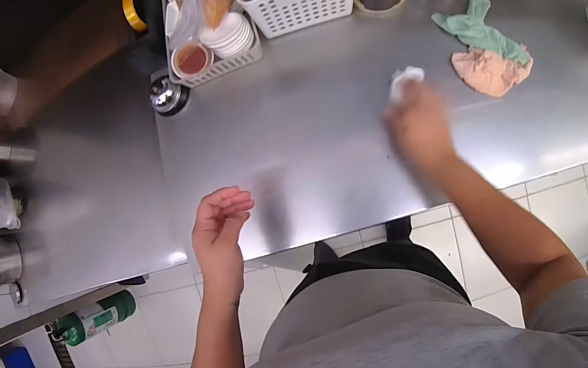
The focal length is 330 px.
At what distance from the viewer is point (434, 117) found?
0.412 metres

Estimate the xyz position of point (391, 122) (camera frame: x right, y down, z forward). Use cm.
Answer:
(14.4, -9.5, 46.9)

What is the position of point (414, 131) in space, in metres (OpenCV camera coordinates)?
(0.163, -0.074, 0.422)

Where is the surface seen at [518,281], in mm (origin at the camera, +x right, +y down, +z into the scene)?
(271, 114, 312)

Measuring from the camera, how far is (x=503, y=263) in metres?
0.329

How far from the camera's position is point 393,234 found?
128.8cm

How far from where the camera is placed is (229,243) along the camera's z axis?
1.165ft

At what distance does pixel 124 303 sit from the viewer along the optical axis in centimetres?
127.9

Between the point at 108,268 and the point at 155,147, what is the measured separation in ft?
0.982

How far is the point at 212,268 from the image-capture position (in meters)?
0.352

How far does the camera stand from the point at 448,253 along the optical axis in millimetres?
1256

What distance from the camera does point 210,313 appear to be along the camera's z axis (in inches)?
13.63

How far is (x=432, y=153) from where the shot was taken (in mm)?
406
